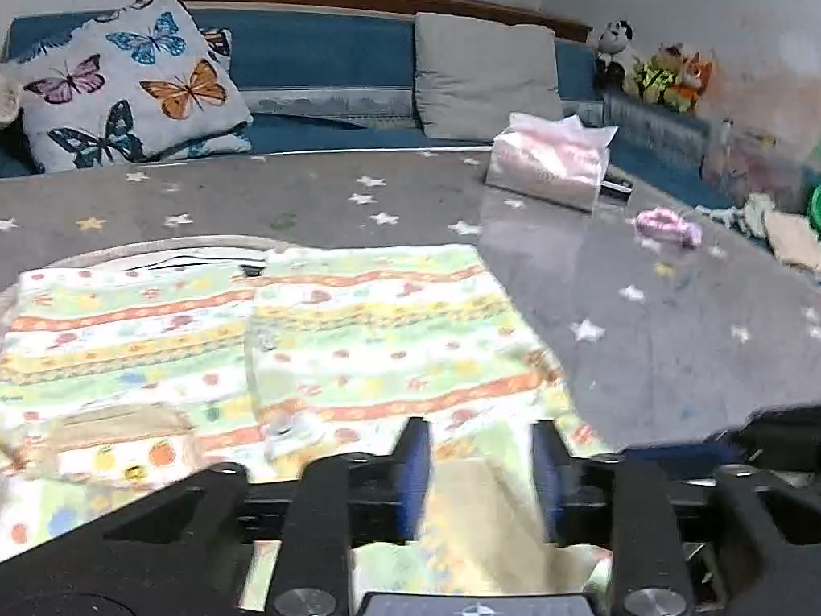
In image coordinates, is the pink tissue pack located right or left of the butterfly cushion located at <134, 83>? Right.
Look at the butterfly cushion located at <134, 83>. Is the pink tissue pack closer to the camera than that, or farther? Closer.
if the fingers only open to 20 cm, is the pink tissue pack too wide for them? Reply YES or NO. NO.
